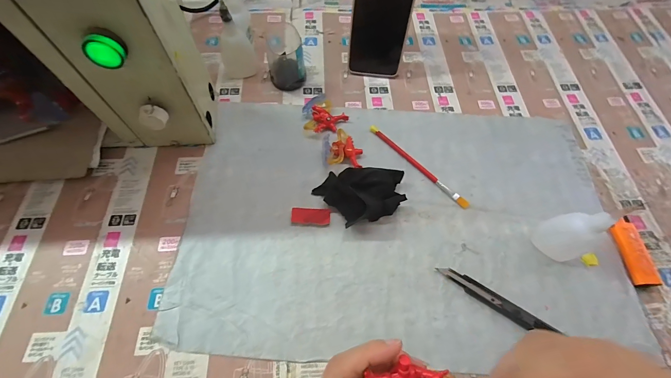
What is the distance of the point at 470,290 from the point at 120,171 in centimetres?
42.2

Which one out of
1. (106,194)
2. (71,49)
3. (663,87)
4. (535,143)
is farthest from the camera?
(663,87)

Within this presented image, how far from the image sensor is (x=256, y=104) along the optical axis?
406 mm

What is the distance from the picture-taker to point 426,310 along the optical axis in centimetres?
29.3

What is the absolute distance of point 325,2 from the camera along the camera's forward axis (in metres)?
0.510

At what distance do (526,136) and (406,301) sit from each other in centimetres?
28.0

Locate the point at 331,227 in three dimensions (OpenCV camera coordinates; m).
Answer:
(-0.005, 0.043, 0.329)

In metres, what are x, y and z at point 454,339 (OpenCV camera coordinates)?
(0.114, 0.144, 0.280)

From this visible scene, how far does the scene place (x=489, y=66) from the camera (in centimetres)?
45.2

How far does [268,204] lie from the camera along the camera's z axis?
0.340 metres

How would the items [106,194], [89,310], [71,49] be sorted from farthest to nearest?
[106,194] > [89,310] > [71,49]

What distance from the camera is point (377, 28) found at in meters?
0.389

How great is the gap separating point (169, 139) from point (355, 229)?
254 millimetres

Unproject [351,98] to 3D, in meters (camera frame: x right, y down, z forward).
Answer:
(0.022, -0.130, 0.418)

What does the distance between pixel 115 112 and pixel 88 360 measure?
0.243 meters

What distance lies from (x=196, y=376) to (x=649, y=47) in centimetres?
77.4

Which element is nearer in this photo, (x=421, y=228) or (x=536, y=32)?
(x=421, y=228)

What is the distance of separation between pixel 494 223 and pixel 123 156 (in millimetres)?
454

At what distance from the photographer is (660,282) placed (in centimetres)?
30.0

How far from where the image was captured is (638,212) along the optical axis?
13.73 inches

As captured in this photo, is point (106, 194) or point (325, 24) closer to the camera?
point (106, 194)

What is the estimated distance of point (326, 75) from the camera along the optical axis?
17.20 inches

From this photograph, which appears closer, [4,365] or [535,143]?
[4,365]
